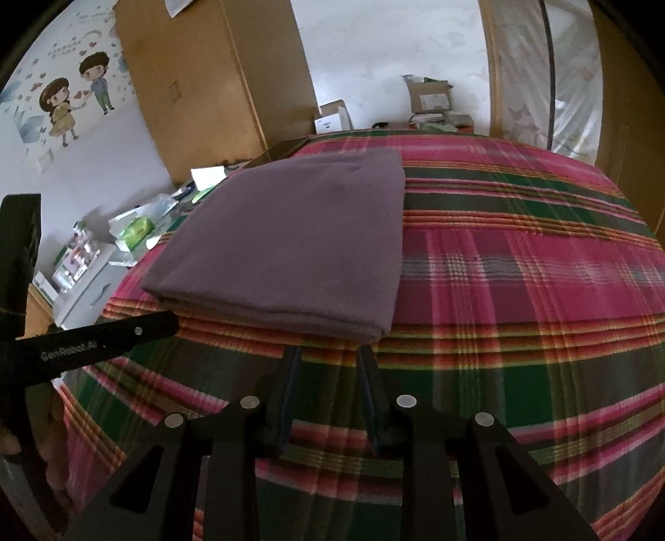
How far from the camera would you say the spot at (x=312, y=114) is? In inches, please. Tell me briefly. Somewhere near 46.8 in.
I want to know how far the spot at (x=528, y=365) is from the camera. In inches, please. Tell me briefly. Maybe 4.5 in.
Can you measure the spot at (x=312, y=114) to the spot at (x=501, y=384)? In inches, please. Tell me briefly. 58.3 in or so.
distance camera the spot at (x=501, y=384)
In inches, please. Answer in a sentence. That's 4.4 in.
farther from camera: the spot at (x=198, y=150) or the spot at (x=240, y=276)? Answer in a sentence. The spot at (x=198, y=150) is further.
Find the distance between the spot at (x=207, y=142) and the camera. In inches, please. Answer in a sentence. Its depth is about 38.9 in.
